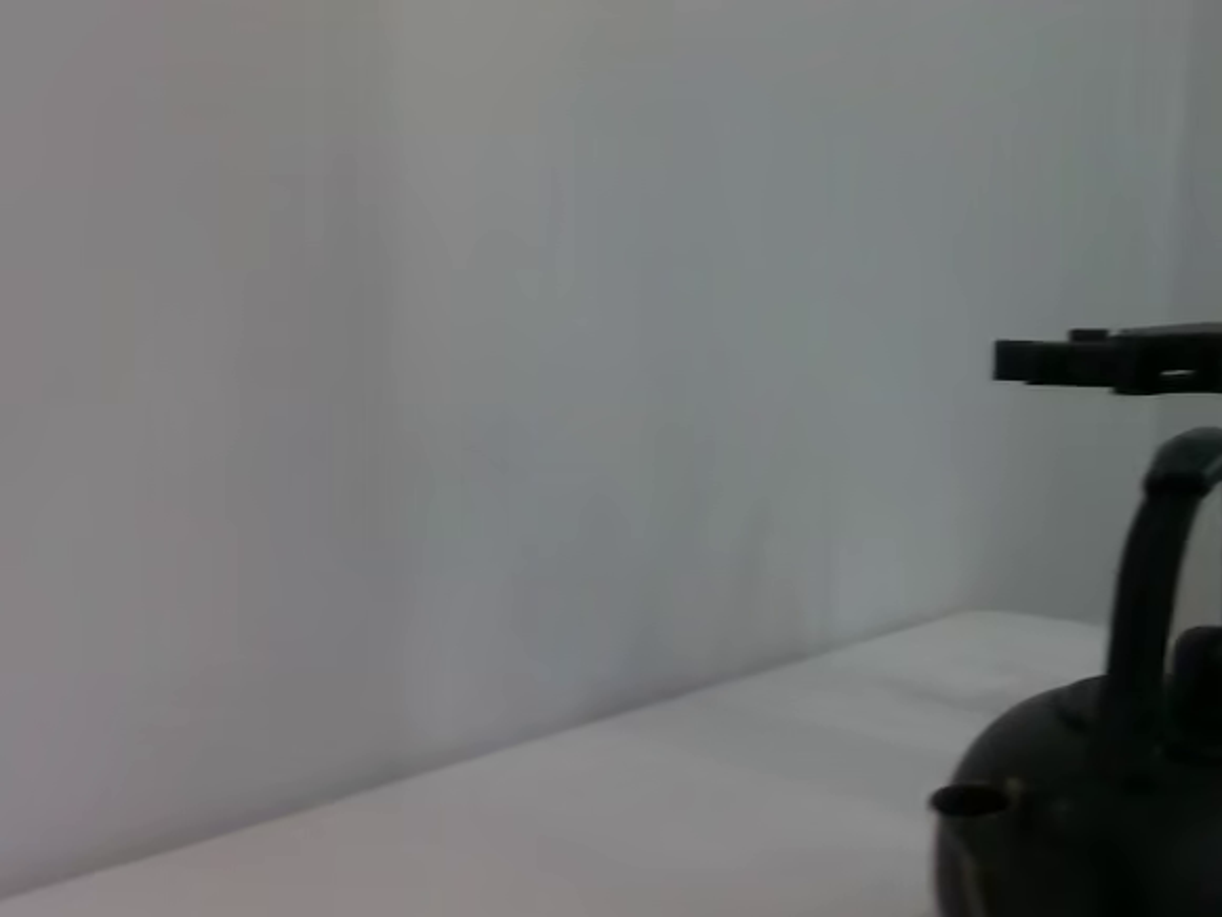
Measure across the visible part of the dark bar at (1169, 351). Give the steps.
Real size ≈ 2.2 cm
Opposite edges: (1169, 392), (1170, 327)
Size in the image = √((1170 − 1169)² + (392 − 327)²) = 65 px
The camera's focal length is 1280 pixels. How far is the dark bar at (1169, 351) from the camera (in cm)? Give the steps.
Depth = focal length × real size ÷ size in the image = 1280 × 2.2 ÷ 65 = 43.3 cm
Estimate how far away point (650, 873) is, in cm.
44.7
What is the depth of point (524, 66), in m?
0.526
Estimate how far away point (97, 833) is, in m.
0.451
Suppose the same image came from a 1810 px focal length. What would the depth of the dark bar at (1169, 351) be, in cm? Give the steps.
Depth = focal length × real size ÷ size in the image = 1810 × 2.2 ÷ 65 = 61.3 cm
